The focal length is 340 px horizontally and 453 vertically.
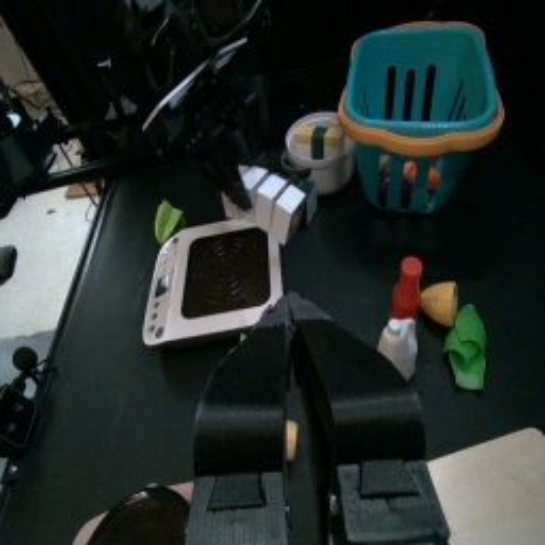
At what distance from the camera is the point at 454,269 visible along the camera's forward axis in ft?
1.337

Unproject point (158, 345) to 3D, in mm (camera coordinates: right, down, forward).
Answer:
(-128, 62, 369)

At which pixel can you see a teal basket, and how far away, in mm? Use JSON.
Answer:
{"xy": [431, 109], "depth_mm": 555}

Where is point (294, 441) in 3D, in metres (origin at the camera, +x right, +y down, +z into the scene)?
(0.018, 0.114, 0.298)

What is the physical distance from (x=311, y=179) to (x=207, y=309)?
0.224 m

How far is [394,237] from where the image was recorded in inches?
17.83

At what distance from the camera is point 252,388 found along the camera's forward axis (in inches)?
3.16

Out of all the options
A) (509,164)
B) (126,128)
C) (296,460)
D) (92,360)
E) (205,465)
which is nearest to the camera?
(205,465)

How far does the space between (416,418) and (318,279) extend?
1.159 feet

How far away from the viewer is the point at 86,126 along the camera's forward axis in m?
0.662

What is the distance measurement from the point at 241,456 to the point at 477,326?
0.347 meters

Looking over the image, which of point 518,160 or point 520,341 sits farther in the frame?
point 518,160

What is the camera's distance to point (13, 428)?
13.01 inches

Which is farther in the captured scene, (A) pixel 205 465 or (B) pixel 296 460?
(B) pixel 296 460

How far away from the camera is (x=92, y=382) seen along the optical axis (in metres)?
0.377

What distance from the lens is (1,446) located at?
0.322 meters

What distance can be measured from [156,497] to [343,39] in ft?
2.264

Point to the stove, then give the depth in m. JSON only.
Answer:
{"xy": [216, 279], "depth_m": 0.402}

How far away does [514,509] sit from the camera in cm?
18.2
